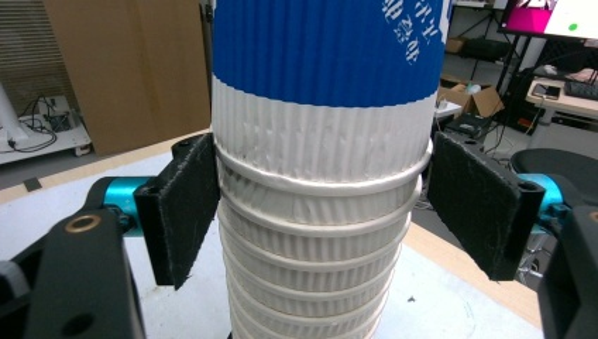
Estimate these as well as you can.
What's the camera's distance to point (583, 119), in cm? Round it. 145cm.
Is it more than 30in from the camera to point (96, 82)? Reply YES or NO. YES.
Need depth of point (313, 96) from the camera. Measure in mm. 68mm.
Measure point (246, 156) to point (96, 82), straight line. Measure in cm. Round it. 196cm.
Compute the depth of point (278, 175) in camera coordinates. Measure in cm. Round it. 8cm.
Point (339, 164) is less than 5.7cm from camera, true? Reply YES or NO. NO.
